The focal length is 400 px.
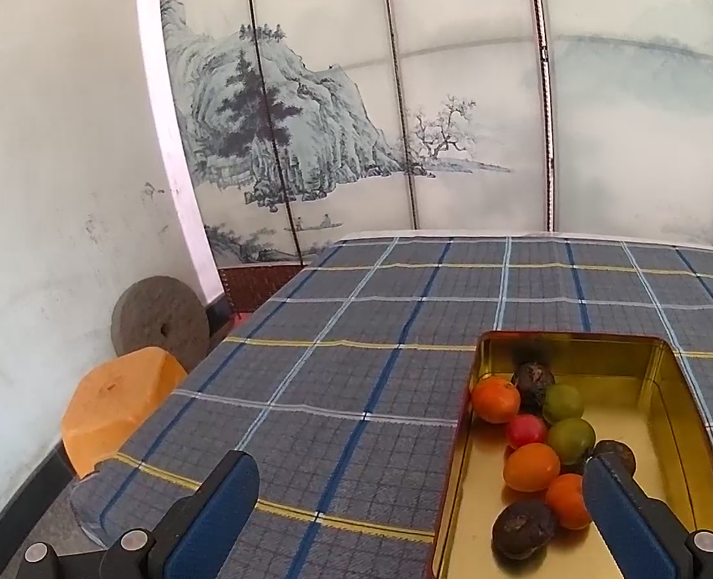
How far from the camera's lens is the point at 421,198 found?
1272mm

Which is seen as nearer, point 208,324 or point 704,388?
point 704,388

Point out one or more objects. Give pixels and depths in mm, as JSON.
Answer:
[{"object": "gold-lined tin", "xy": [673, 394], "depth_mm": 240}, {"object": "table", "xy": [352, 394], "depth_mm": 374}]

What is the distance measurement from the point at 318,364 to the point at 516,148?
82.8 cm

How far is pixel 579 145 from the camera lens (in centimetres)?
83.7

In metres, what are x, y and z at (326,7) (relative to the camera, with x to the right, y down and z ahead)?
(-0.137, -0.935, 1.094)

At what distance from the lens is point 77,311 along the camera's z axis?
1.25 meters

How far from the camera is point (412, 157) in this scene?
1231 millimetres

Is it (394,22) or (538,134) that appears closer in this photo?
(538,134)

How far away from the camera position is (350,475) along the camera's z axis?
285mm

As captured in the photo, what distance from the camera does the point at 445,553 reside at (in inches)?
8.13

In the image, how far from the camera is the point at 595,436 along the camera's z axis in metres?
0.23

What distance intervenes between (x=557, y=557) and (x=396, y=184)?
1.23 metres

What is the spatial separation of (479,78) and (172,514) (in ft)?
3.69

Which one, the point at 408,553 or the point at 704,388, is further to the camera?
the point at 704,388

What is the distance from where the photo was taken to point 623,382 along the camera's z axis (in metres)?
0.30

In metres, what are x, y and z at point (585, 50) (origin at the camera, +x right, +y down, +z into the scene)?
(0.505, -0.595, 0.721)

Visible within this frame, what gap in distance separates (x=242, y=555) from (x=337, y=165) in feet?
4.21
